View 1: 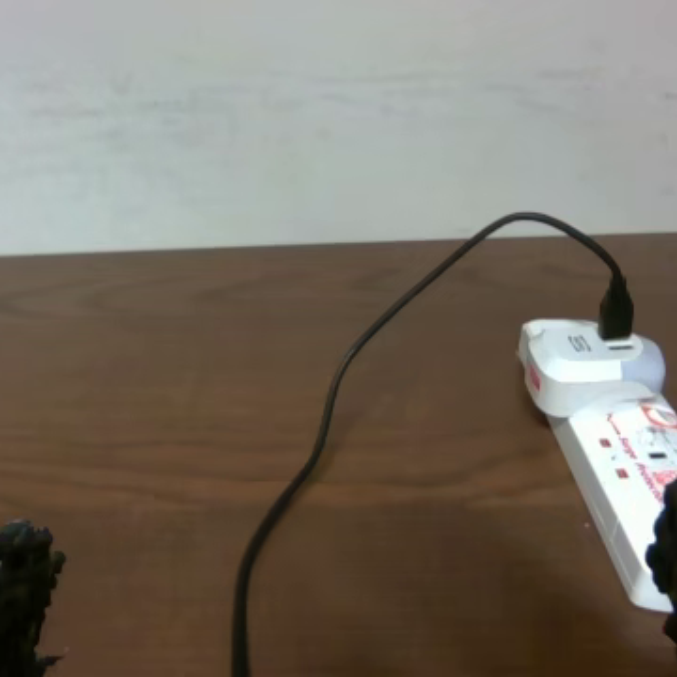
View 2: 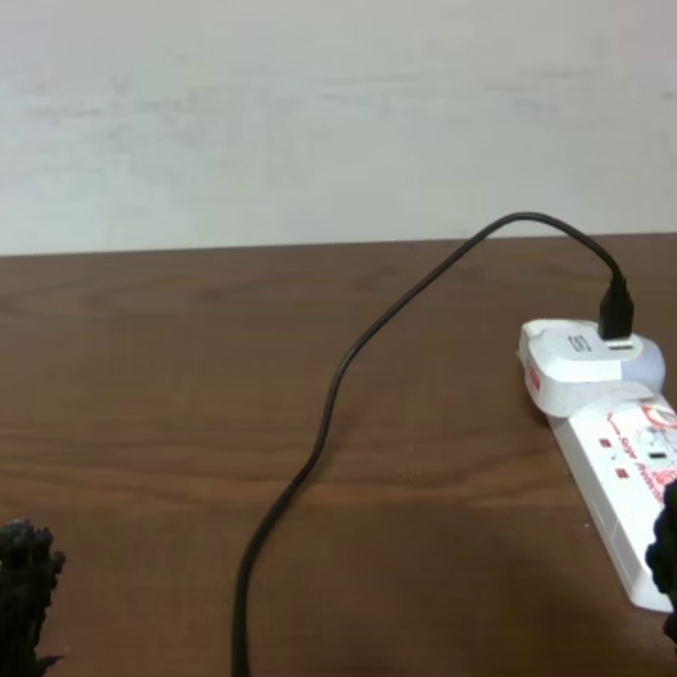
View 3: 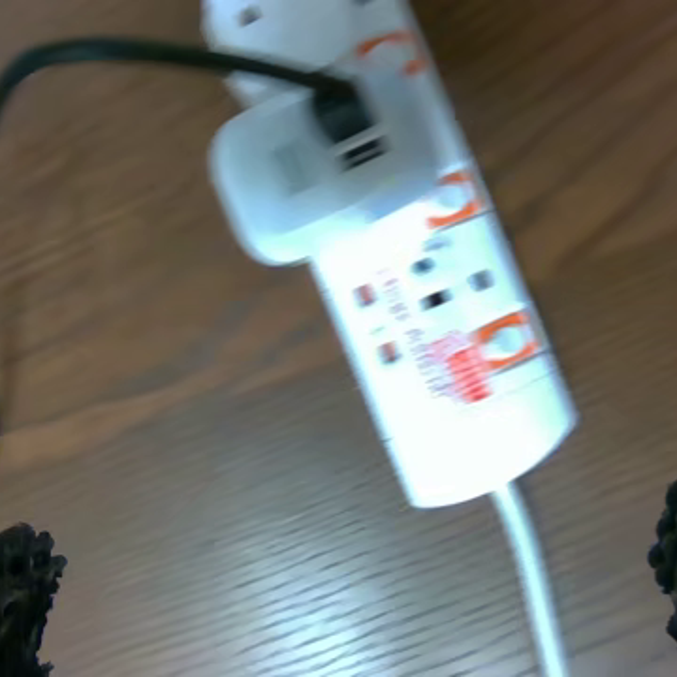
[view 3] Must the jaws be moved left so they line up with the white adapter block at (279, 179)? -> Yes.
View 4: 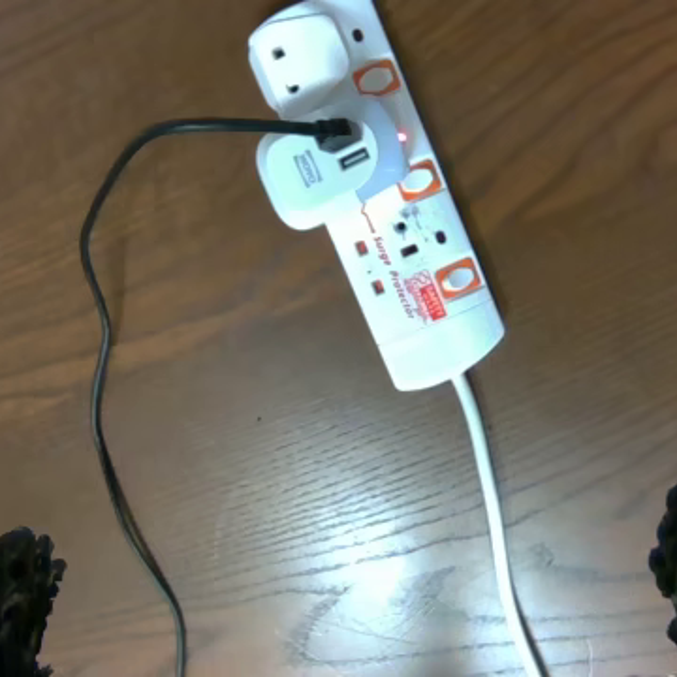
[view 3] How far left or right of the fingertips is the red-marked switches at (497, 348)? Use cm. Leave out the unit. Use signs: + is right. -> 5.8
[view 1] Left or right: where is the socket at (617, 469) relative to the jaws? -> right
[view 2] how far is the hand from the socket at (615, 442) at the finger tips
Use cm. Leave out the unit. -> 26.8
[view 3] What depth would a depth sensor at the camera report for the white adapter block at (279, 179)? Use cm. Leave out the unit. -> 18.4
